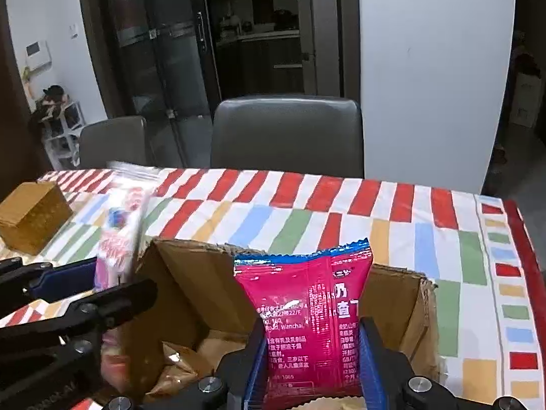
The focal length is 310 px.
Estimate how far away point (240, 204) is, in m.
0.531
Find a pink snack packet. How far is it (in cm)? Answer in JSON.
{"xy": [305, 299], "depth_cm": 11.3}
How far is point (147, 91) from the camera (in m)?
1.500
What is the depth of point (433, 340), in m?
0.169
